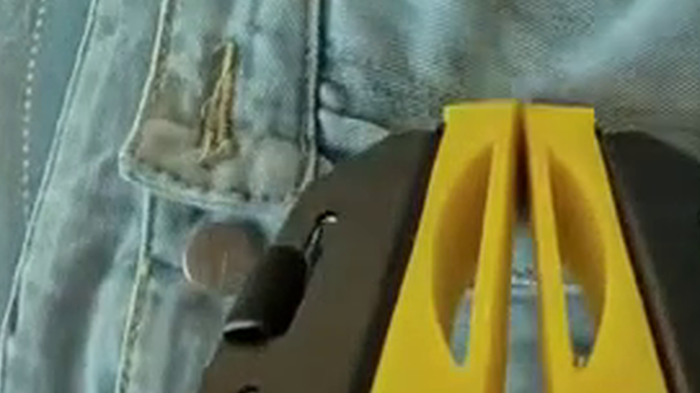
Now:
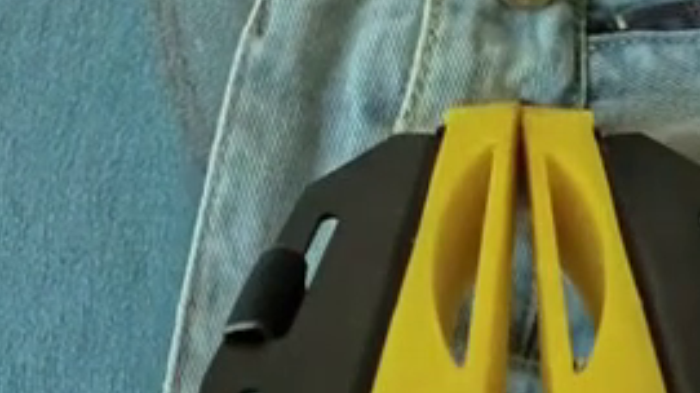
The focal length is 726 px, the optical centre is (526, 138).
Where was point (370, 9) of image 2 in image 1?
[102, 294]
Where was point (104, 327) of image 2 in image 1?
out of view
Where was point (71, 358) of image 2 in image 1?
out of view
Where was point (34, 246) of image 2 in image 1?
out of view
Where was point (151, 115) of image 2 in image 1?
out of view
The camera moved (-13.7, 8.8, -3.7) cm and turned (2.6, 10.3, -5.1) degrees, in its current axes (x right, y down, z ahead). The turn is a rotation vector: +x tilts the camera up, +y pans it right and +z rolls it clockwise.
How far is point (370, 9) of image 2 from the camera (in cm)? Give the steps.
Same point in image 1: (102, 294)
Lens distortion: too large to triangulate
Depth by eye: about 22.2 cm
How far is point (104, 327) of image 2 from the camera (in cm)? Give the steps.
Same point in image 1: out of view, so can't triangulate
Depth by eye: about 18.8 cm
